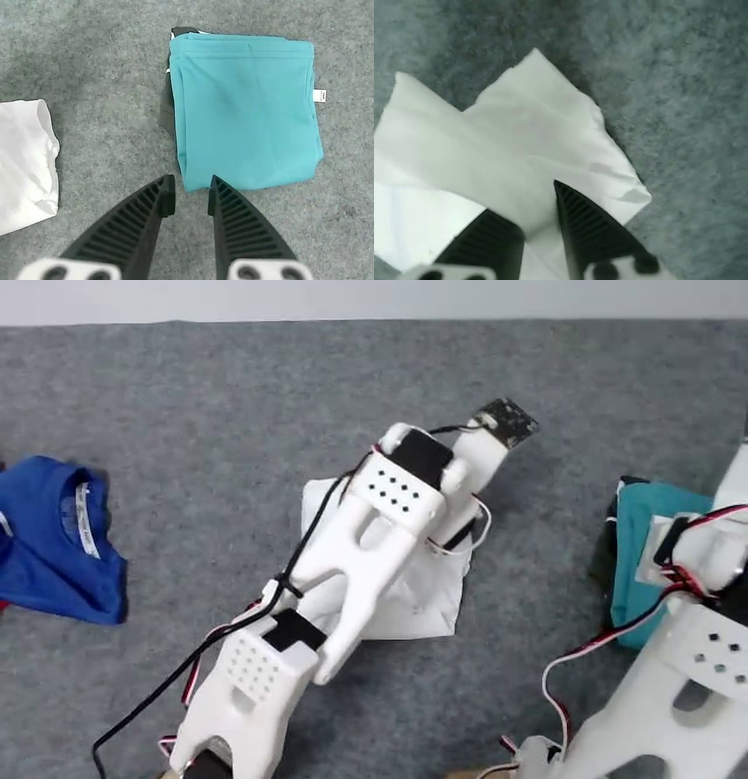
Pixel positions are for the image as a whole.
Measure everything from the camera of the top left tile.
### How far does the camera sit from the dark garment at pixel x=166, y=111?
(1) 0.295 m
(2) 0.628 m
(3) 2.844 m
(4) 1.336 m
(1)

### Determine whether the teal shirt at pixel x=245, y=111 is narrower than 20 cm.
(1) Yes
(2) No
(1)

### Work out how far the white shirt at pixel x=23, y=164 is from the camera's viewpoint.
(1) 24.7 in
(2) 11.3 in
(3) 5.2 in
(2)

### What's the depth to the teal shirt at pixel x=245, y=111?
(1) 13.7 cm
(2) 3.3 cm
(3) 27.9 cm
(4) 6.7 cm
(3)

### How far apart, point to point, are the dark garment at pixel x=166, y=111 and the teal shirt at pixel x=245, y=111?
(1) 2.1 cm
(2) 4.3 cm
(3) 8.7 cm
(3)

